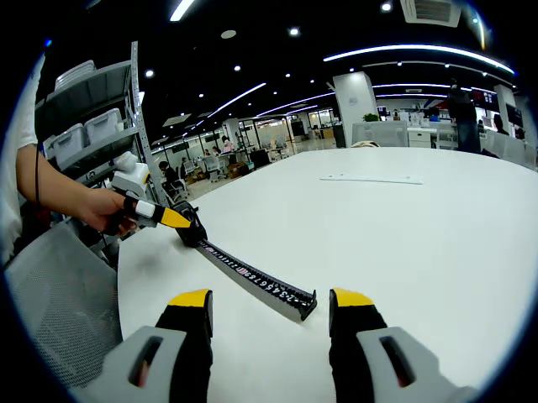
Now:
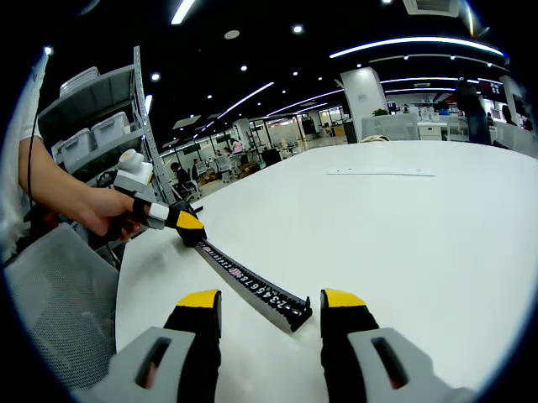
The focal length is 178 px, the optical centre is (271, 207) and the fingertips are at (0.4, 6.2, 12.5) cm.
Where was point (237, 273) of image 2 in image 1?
[244, 272]
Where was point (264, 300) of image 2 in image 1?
[274, 295]
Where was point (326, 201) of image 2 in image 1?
[321, 206]
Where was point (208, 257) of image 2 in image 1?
[212, 257]
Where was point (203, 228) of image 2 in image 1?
[203, 229]
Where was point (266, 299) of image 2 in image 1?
[276, 294]
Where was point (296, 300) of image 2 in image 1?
[303, 293]
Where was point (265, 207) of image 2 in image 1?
[262, 210]
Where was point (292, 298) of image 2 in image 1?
[300, 292]
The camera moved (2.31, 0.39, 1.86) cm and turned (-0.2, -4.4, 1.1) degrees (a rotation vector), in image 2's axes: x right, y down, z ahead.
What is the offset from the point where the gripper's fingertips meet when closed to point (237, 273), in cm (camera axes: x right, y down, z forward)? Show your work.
Same point in image 1: (244, 272)
Lens distortion: small
With the camera's turn undone = (244, 272) rotated by (0.2, 4.4, -1.1) degrees = (259, 271)
Parallax in x = 259 - 237 = 22 px
Pixels from centre = 259 - 271 = -12 px
Depth = (focal length * move right - pixels from centre * move ahead) / parallax = (178 * 2.31 - (-12) * 1.86) / 22 = (411.18 - (-22.32)) / 22 = 433.5 / 22 = 19.7 cm
Right of the camera: about -4.1 cm
Down from the camera: about 7.8 cm
Offset = (right, down, depth) - fingertips = (-4.1, 7.8, 19.7) - (0.4, 6.2, 12.5) = (-4.5, 1.6, 7.2) cm
If I closed now, would that point be between the fingertips? no
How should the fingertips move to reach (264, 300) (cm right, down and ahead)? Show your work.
Same point in image 1: (274, 295)
Lens distortion: small
With the camera's turn undone = (274, 295) rotated by (0.2, 4.4, -1.1) degrees = (289, 294)
Parallax in x = 289 - 264 = 25 px
Pixels from centre = 289 - 271 = 18 px
Depth = (focal length * move right - pixels from centre * move ahead) / parallax = (178 * 2.31 - 18 * 1.86) / 25 = (411.18 - 33.48) / 25 = 377.7 / 25 = 15.1 cm
Right of the camera: about -0.7 cm
Down from the camera: about 8.7 cm
Offset = (right, down, depth) - fingertips = (-0.7, 8.7, 15.1) - (0.4, 6.2, 12.5) = (-1.1, 2.5, 2.6) cm
If I closed now, would that point be between the fingertips? no
